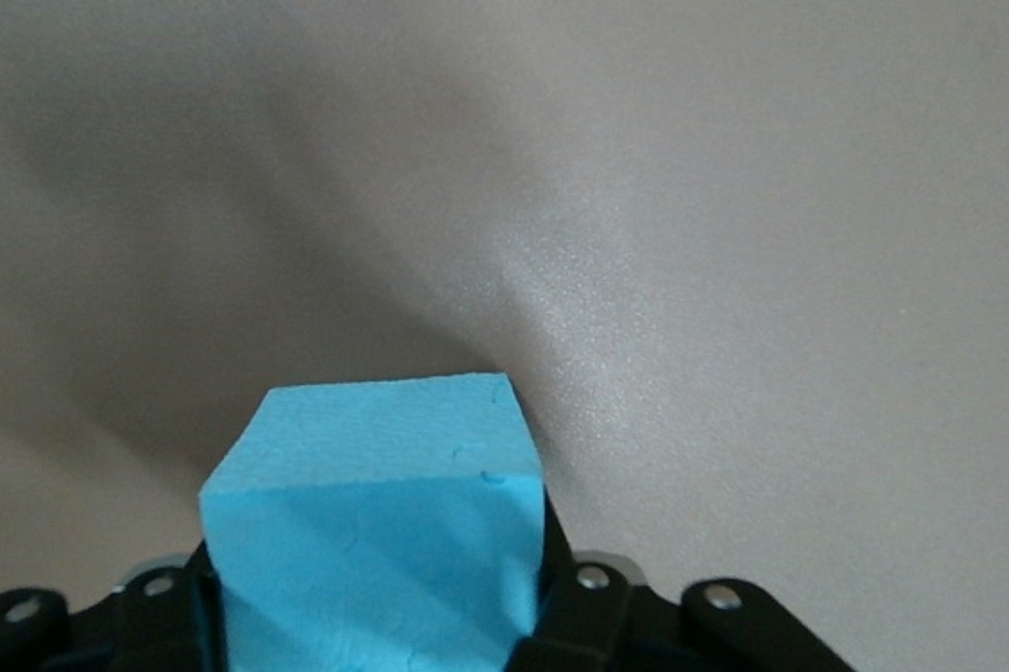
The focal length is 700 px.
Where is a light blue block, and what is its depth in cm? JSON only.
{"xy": [373, 511], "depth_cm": 11.5}
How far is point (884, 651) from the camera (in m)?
0.189
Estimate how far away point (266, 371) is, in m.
0.170
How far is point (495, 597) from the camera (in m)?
0.116
